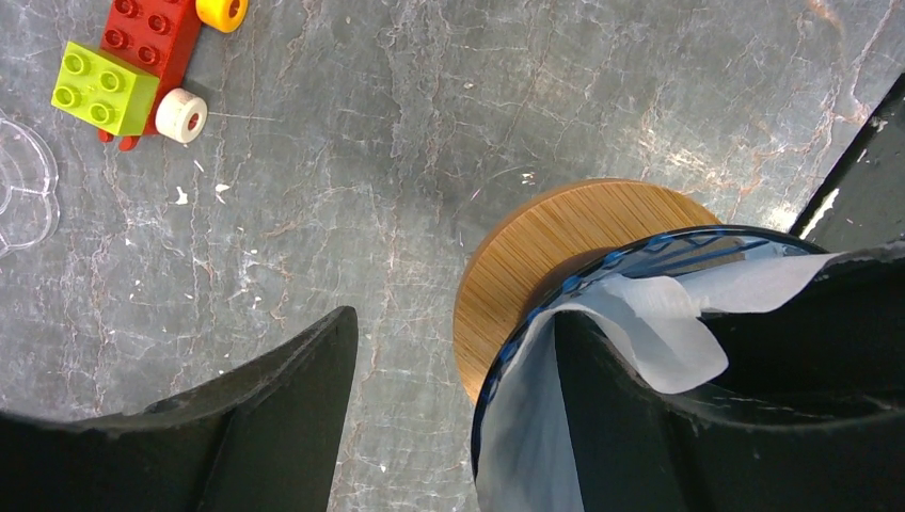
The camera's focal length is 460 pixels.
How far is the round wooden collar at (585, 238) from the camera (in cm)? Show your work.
Actual size: about 7.9 cm
Edges: (453, 335), (657, 187)
Apparent size = sqrt((657 - 453)^2 + (335 - 187)^2) = 252 px
Distance = focal length * actual size / apparent size = 460 * 7.9 / 252 = 14.4 cm
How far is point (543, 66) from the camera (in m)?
0.263
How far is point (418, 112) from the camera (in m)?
0.267
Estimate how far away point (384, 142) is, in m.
0.271
